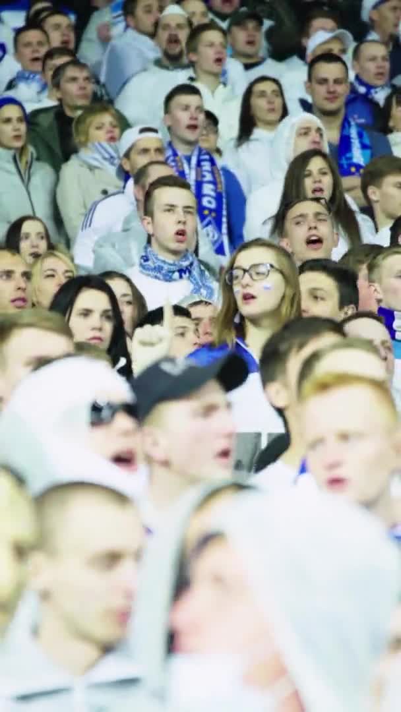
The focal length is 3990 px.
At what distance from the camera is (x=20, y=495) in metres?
8.16

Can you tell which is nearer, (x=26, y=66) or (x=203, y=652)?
(x=203, y=652)

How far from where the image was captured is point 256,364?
45.3 feet

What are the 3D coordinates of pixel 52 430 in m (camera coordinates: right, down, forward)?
(-0.36, 0.18, 9.58)

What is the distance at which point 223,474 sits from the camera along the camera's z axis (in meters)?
9.53

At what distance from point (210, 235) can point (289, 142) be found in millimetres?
809

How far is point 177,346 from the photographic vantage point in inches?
561

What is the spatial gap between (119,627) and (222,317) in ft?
21.8

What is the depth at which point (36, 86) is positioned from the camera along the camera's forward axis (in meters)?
22.6

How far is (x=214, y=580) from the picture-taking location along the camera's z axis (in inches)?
274

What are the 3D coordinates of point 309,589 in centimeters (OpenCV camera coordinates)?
(18, 39, 663)

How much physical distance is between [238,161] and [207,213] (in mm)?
1346

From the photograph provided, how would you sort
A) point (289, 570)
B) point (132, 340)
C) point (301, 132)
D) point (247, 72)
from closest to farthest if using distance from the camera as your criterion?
point (289, 570) → point (132, 340) → point (301, 132) → point (247, 72)

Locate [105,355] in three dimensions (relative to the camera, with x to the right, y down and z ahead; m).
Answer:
(-0.30, 0.00, 12.56)

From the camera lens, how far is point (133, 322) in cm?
1577

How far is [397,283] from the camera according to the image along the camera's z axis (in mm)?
15586

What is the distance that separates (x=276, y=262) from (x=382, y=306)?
160cm

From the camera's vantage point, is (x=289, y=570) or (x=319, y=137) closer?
(x=289, y=570)

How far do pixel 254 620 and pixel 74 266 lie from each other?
420 inches

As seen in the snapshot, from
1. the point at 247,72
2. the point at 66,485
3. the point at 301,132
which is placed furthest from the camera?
the point at 247,72

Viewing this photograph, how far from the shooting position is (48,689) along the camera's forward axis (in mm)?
7656

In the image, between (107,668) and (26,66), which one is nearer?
(107,668)

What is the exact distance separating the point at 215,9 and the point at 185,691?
61.5 feet
